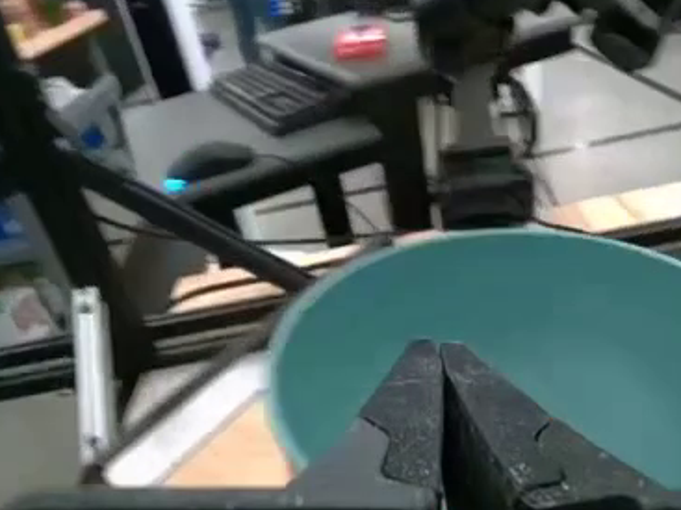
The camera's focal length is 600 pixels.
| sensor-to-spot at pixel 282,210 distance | 2.16 metres. |
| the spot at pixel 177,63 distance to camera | 1.37 metres. |
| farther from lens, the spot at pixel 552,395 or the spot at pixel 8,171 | The spot at pixel 8,171. |
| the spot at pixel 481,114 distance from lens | 0.50 metres. |
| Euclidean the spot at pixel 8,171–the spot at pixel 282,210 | 1.67 metres. |
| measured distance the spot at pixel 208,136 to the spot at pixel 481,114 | 0.57 metres. |
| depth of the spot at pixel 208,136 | 0.96 metres. |
